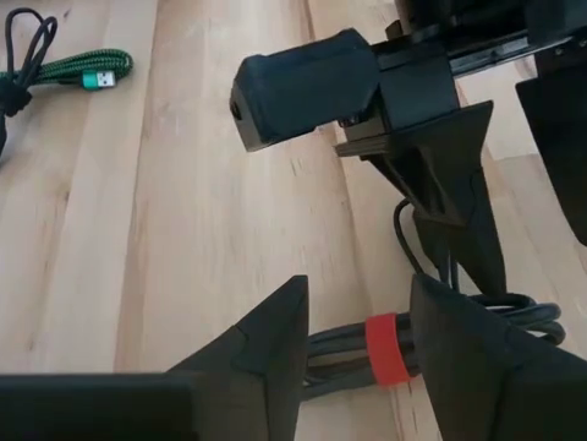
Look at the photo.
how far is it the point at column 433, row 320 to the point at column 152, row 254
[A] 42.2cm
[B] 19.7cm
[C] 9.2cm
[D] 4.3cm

[B]

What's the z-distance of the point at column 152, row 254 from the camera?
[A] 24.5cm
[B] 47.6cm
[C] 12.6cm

[A]

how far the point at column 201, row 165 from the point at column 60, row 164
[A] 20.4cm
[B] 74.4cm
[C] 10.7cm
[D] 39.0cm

[C]

